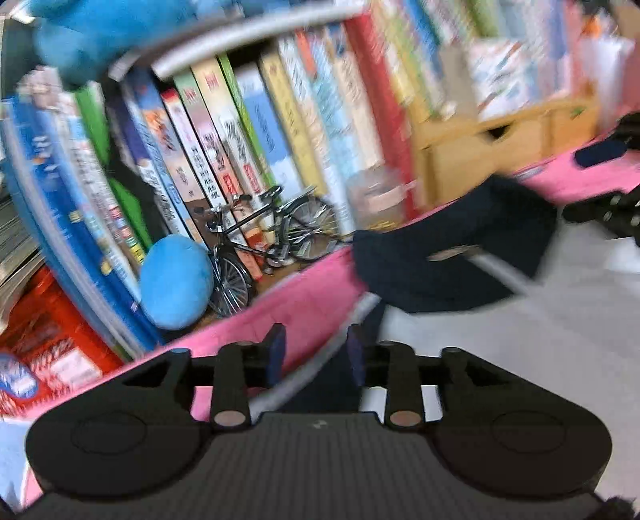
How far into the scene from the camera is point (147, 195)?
216 millimetres

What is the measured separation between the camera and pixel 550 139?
34.4 centimetres

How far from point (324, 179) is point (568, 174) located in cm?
32.6

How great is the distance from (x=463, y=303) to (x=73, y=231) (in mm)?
309

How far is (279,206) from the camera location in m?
0.291

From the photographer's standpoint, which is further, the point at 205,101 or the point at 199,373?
the point at 205,101

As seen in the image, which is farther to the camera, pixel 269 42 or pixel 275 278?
pixel 275 278

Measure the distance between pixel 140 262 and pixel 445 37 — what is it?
0.453m

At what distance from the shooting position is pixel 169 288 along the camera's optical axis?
21.3 cm

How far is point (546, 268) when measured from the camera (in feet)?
0.614

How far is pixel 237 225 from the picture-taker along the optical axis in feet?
0.902

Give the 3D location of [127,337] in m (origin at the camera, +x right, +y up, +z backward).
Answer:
(-0.185, -0.075, -0.236)

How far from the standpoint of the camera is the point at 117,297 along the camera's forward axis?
0.731ft

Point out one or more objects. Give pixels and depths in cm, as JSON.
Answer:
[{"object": "blue plush ball", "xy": [176, 280], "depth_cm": 21.5}, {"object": "dark navy garment", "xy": [452, 256], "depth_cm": 23.1}, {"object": "pink mat", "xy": [304, 296], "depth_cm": 25.9}, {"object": "model bicycle", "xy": [264, 240], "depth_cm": 29.1}]

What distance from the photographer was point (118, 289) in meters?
0.222

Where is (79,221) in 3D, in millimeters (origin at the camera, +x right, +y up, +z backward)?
(-198, 31, -185)

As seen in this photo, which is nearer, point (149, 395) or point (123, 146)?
point (149, 395)

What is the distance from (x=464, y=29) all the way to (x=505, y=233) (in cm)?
31.6
